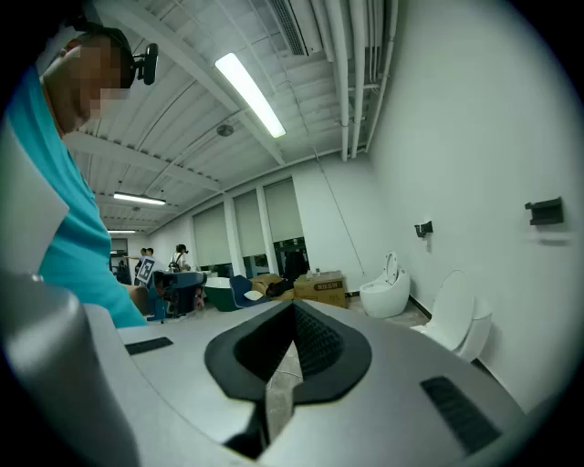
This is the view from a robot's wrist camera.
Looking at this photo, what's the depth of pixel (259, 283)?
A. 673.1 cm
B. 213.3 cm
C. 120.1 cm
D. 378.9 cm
B. 213.3 cm
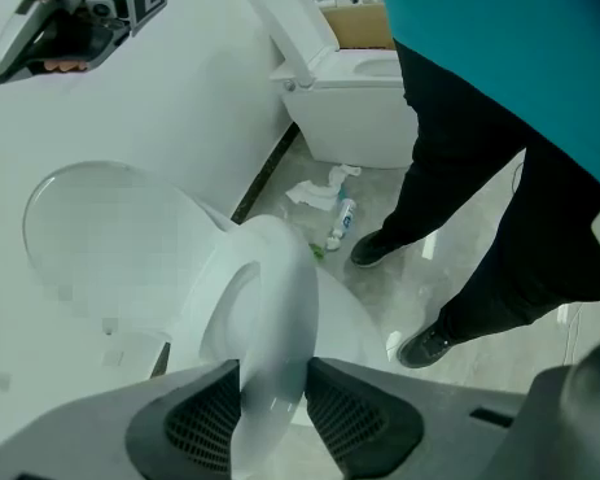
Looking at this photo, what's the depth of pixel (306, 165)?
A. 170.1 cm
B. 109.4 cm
B. 109.4 cm
